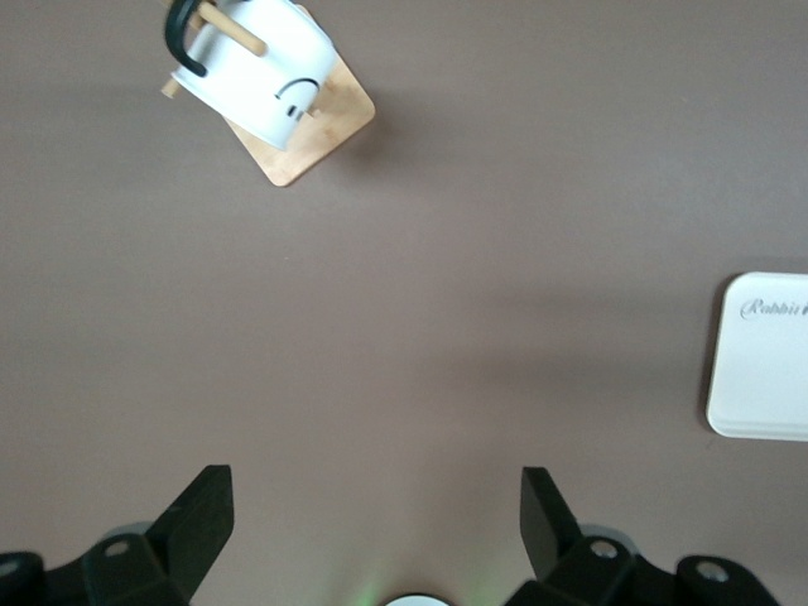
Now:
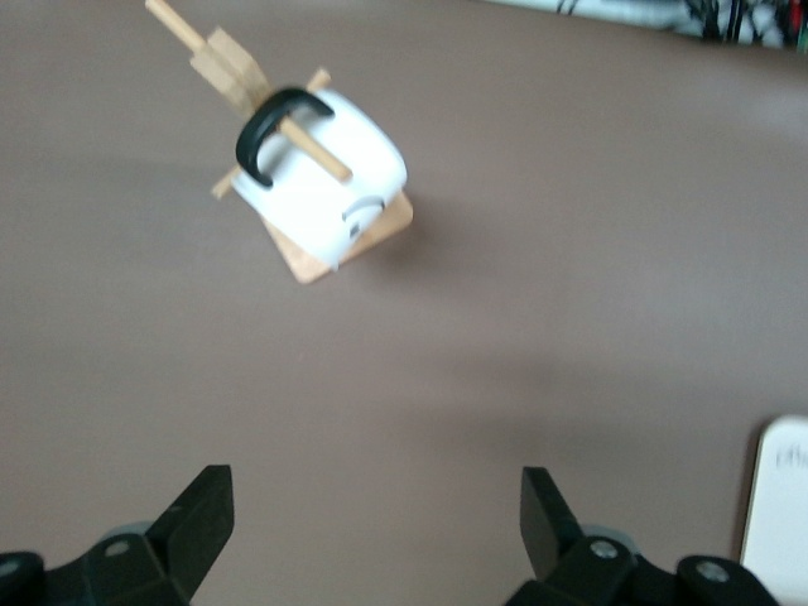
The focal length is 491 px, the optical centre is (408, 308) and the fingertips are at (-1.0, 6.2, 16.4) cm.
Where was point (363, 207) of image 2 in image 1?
[293, 84]
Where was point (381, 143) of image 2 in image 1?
[302, 20]
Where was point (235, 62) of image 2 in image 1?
out of view
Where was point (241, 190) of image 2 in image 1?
[184, 84]
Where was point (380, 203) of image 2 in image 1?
[311, 81]
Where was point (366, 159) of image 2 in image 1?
[289, 38]
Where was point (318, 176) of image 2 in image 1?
[245, 57]
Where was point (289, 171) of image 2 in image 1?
[220, 57]
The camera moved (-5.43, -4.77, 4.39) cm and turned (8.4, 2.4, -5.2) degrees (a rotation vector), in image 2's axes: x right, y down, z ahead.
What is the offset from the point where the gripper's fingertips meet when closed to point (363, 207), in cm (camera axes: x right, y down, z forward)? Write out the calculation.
Same point in image 1: (293, 84)
Lens distortion: small
Without the rotation = (293, 84) rotated by (-8.4, -2.4, 5.2) degrees = (295, 155)
Shift in x = 295 − 363 = -68 px
Pixels from centre = 295 − 408 = -113 px
Depth = (focal length × move right − pixels from centre × move ahead) ÷ shift = (491 × (-5.43) − (-113) × 4.39) ÷ (-68) = (-2666.13 − (-496.07)) ÷ (-68) = -2170.06 ÷ (-68) = 31.9 cm
Right of the camera = (x − centre x) × depth ÷ focal length = (363 − 408) × 31.9 ÷ 491 = -2.9 cm
Down from the camera = (y − centre y) × depth ÷ focal length = (207 − 308) × 31.9 ÷ 491 = -6.6 cm
From the fingertips = (right, down, depth) − fingertips = (-2.9, -6.6, 31.9) − (-1.0, 6.2, 16.4) = (-1.9, -12.8, 15.5) cm
Between the fingers? no
